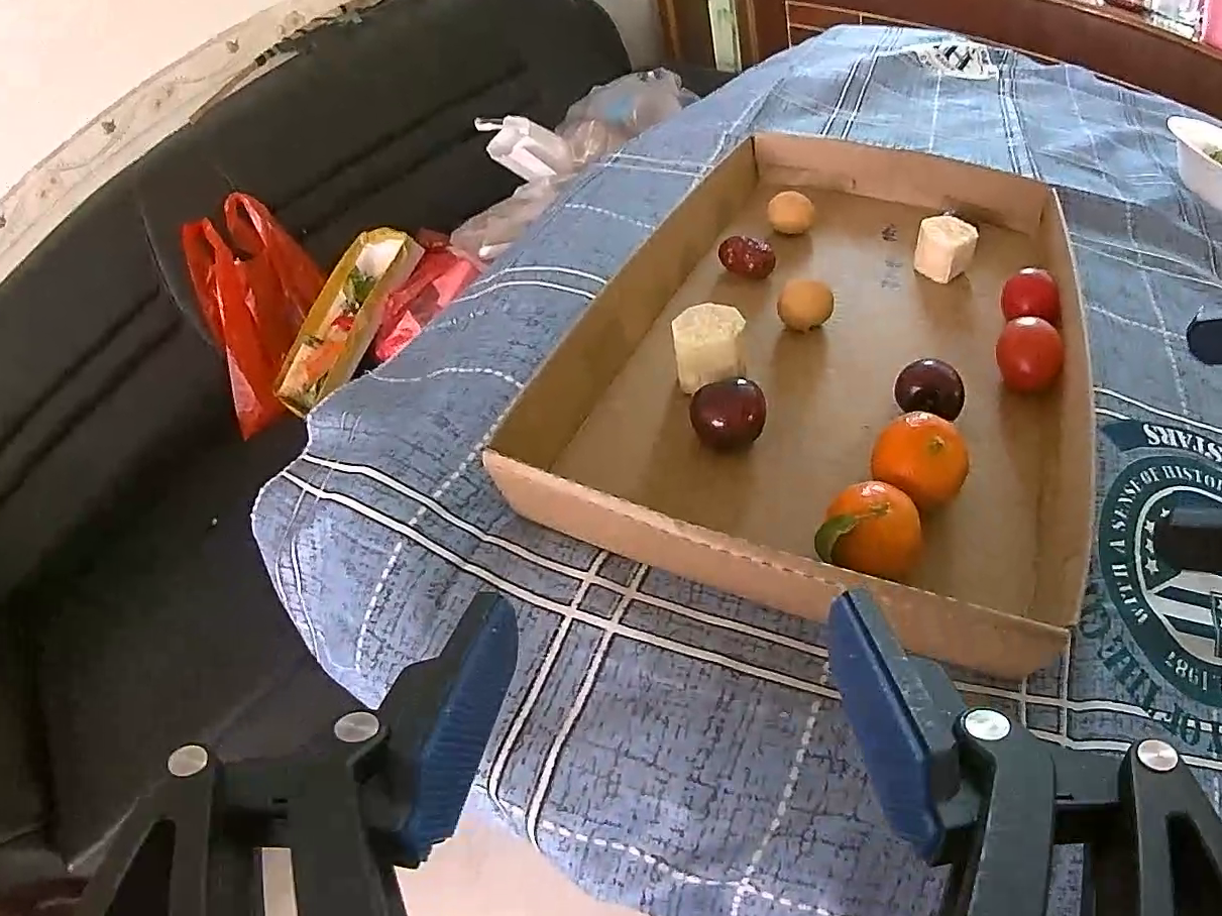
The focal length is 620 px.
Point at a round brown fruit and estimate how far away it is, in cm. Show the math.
Location: (727, 411)
Edges: (691, 422), (766, 407)
Size in the image = √((766 - 691)² + (422 - 407)²) = 76 px
True size ≈ 3.0 cm
Distance = focal length × true size / size in the image = 620 × 3.0 / 76 = 24.5 cm
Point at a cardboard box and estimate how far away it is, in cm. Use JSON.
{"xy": [597, 456], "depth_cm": 25.3}
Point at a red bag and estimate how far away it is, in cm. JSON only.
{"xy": [255, 282], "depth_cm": 76.9}
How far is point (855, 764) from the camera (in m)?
0.161
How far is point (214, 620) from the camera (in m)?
0.624
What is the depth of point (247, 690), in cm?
56.4
